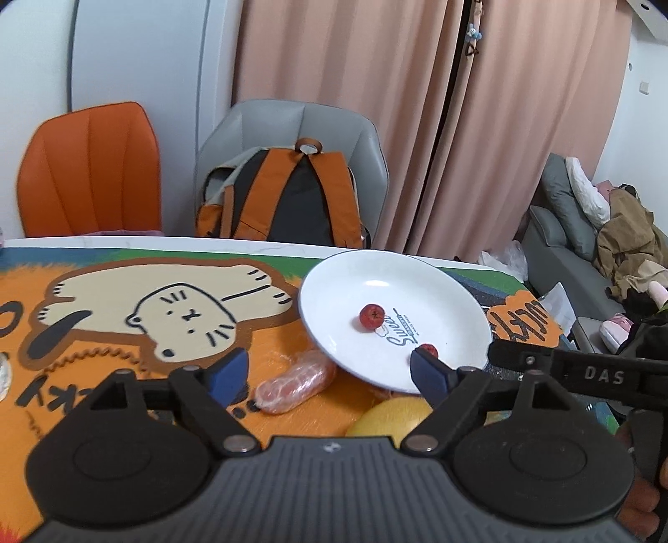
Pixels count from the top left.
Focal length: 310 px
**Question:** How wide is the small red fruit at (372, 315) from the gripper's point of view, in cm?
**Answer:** Approx. 2.7 cm

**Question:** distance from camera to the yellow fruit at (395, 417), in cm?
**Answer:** Approx. 18.7 cm

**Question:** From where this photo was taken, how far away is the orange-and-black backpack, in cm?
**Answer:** Approx. 62.1 cm

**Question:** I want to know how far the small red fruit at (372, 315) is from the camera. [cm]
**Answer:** Approx. 31.1 cm

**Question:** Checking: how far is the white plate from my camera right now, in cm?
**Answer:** Approx. 36.0 cm

